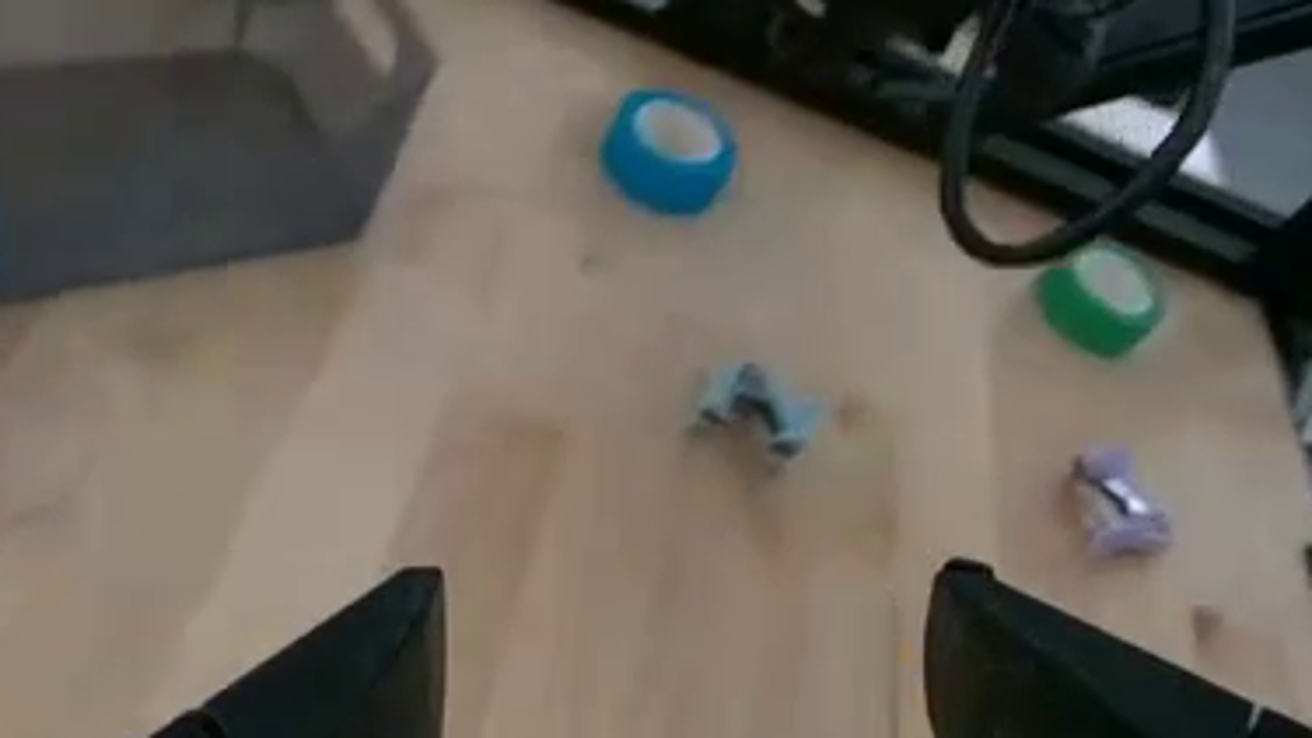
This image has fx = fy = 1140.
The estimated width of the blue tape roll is 6 centimeters.
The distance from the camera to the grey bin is 47 centimeters.
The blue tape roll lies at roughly 52 centimeters from the camera.
